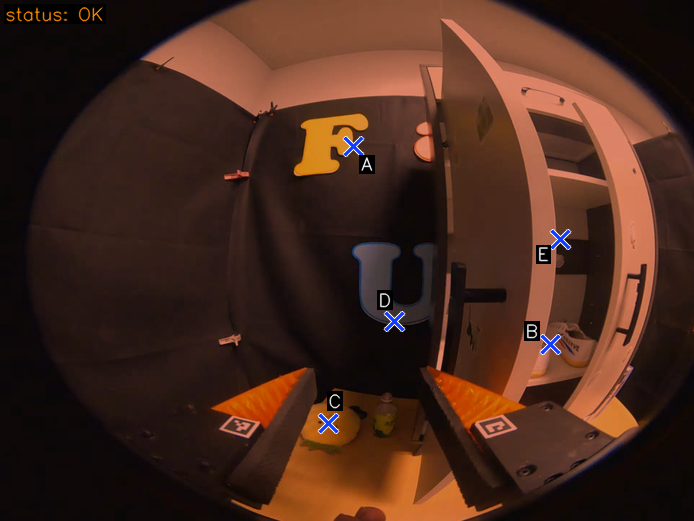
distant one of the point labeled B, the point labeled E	point labeled E
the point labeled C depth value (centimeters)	47
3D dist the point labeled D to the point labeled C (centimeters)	46
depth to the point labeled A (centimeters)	81
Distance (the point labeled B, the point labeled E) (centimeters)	34
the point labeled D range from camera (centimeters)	79
